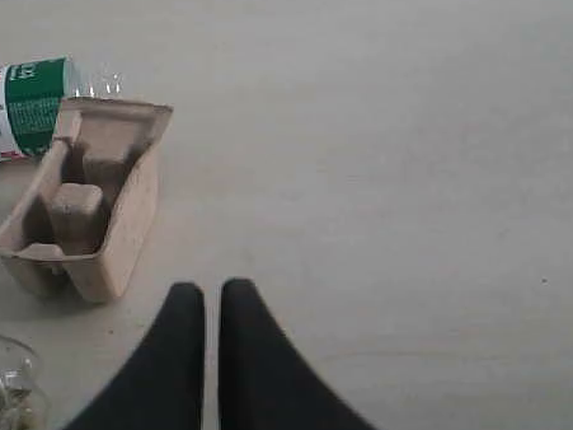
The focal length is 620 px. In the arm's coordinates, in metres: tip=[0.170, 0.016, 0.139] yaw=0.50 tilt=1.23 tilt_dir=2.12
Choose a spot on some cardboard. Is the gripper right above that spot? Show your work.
Cardboard: at (135, 213)
Going straight down, the gripper lands: below the image
Offset right in the image ~ -0.058 m
Offset up in the image ~ 0.172 m
Image right, in the arm's axes = (cos(yaw), sin(yaw)) = (cos(0.50), sin(0.50)) = (0.878, 0.479)
Image up, in the arm's axes = (-sin(yaw), cos(yaw)) = (-0.479, 0.878)
Move = offset right * image right + offset up * image up = -0.058 * (0.878, 0.479) + 0.172 * (-0.479, 0.878) = (-0.133, 0.123) m
Goal = tip + move = (0.170, 0.016) + (-0.133, 0.123) = (0.037, 0.139) m
Distance to move = sqrt((-0.133)**2 + 0.123**2) = 0.181 m
Lined up (within 0.02 m)? 0.181 >= 0.02, so no
